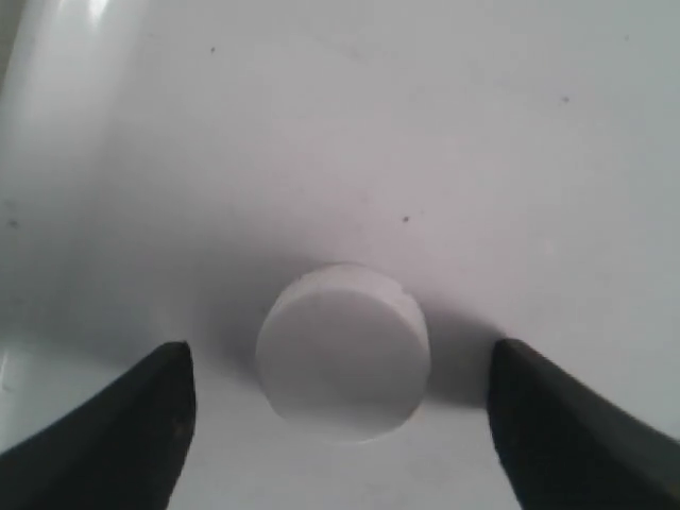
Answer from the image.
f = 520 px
point (104, 218) depth value = 12.5 cm
point (617, 20) depth value = 10.2 cm
point (395, 303) depth value = 11.3 cm
point (177, 336) depth value = 13.1 cm
point (150, 395) depth value = 9.5 cm
point (626, 113) depth value = 10.6 cm
